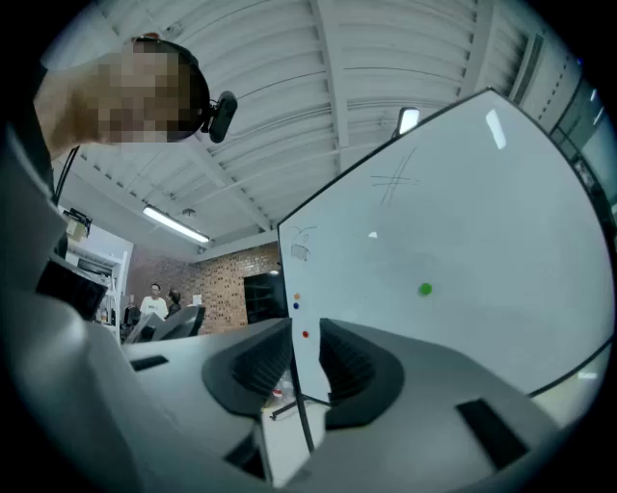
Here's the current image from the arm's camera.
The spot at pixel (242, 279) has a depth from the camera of 271 cm.
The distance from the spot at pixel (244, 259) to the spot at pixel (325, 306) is 271 cm.
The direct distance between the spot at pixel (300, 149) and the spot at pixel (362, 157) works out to 80 cm.
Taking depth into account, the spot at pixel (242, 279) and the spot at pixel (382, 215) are 287 cm apart.
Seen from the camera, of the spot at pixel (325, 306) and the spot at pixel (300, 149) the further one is the spot at pixel (300, 149).
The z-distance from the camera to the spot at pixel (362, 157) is 167 cm.
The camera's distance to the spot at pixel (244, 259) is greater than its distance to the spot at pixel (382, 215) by 242 cm.
